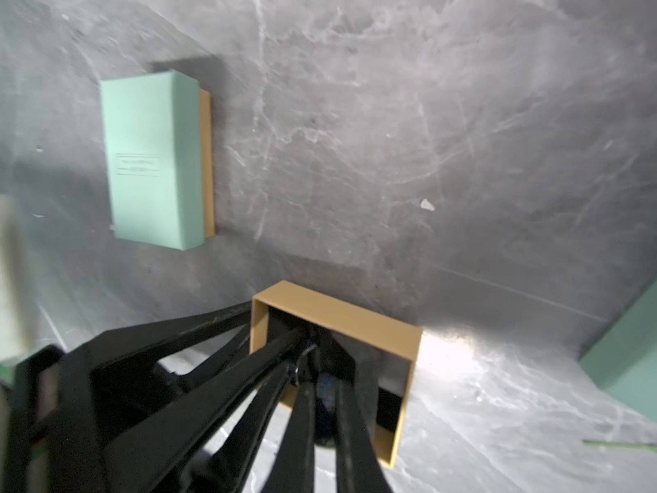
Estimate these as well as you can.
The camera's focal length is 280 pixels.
the open tan box at column 341, row 318 ↔ the point at column 454, row 305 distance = 51 mm
the point at column 134, row 70 ↔ the point at column 366, row 399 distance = 219 mm
the point at column 236, row 97 ↔ the point at column 281, row 46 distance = 33 mm
the point at column 513, row 301 ↔ the point at column 625, row 289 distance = 35 mm
the open tan box at column 341, row 318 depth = 126 mm
viewer distance to the point at column 625, row 289 = 108 mm
camera depth of the point at column 454, row 305 = 128 mm
